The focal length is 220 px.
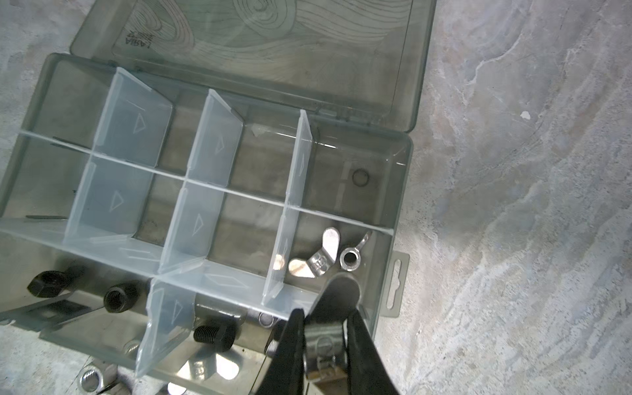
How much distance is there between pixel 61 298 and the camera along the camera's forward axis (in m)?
0.19

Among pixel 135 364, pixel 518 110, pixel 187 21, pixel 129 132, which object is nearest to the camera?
pixel 135 364

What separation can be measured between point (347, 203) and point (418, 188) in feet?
0.22

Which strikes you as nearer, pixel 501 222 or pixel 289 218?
pixel 289 218

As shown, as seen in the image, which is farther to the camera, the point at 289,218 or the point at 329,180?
the point at 329,180

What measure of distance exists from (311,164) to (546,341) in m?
0.24

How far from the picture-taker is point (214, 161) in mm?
178

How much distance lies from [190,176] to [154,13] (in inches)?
7.47

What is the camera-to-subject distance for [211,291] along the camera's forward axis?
144 mm

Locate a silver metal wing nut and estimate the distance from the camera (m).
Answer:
[323, 338], 0.076 m

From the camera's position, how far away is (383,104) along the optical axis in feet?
0.69

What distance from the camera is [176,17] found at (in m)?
0.23

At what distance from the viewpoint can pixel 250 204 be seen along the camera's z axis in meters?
0.20

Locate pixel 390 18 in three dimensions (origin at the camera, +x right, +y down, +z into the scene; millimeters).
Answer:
(64, -161, 218)

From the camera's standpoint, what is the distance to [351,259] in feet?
0.60

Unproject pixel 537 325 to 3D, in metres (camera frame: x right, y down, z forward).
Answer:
(0.179, 0.103, 0.186)

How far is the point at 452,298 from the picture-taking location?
192mm

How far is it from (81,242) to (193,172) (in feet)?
0.32
